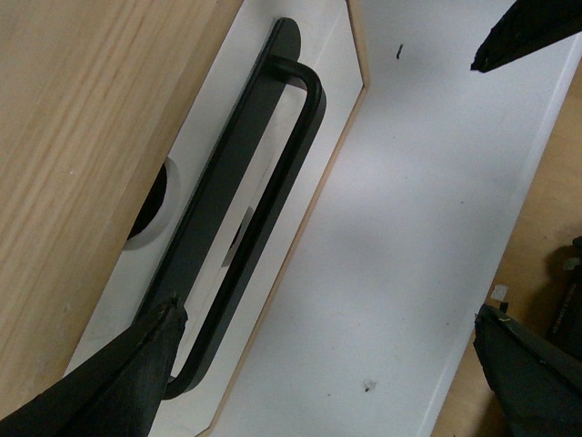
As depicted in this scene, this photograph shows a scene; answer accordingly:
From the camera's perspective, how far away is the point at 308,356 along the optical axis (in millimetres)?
307

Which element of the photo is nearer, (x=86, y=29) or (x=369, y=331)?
(x=86, y=29)

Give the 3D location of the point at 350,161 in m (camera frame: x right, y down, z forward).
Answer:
(0.054, -0.056, 0.328)

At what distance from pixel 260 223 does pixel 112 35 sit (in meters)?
0.095

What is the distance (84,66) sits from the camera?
14.2cm

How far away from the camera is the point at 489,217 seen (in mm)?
283

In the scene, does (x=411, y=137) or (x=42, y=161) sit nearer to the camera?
(x=42, y=161)

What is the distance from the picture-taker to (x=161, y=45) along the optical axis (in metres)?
0.133

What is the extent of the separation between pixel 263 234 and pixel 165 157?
55 millimetres

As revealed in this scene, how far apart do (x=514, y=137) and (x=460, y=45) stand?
0.097m

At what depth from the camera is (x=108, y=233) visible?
12.6 centimetres

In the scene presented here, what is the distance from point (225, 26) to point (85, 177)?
76 millimetres

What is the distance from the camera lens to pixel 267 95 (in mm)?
173

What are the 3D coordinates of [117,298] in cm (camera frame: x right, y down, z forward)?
(-6.5, 2.8, 13.6)

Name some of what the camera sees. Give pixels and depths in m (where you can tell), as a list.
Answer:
- half-round notch (154, 209)
- long black bar handle (280, 182): 0.162 m

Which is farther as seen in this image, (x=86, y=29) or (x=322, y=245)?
(x=322, y=245)

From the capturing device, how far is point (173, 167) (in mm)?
140

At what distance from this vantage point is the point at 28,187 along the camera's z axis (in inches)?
5.49
